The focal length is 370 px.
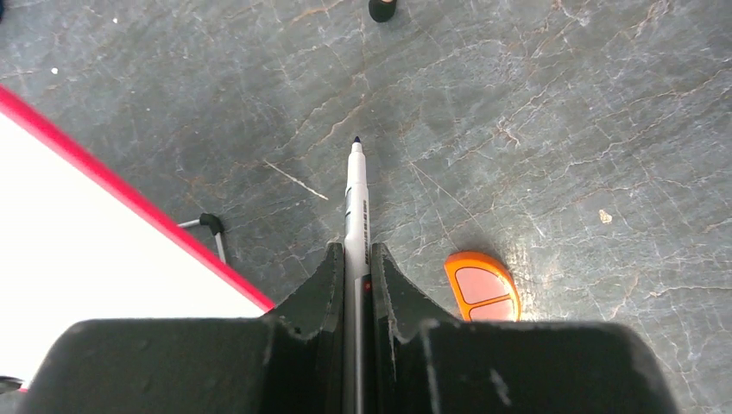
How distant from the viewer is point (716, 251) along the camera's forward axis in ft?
0.752

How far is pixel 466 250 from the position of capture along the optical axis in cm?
27.5

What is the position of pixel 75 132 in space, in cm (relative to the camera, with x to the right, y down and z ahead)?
(-30.7, -8.1, 39.2)

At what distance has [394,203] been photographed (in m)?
0.290

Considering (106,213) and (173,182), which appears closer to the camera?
(106,213)

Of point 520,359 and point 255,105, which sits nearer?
point 520,359

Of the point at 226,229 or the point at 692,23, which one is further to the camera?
the point at 226,229

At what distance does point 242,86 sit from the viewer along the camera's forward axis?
12.81 inches

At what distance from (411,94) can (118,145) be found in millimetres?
300

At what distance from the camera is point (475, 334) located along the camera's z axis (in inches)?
1.26

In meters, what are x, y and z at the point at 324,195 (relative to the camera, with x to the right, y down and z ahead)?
(-0.032, -0.011, 0.308)

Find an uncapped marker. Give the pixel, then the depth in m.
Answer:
(356, 182), 0.160 m

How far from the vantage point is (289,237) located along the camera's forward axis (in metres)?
0.320

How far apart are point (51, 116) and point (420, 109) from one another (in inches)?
15.86

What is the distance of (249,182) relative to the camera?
1.082 ft

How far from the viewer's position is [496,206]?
0.267m

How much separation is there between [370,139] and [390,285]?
0.214 meters
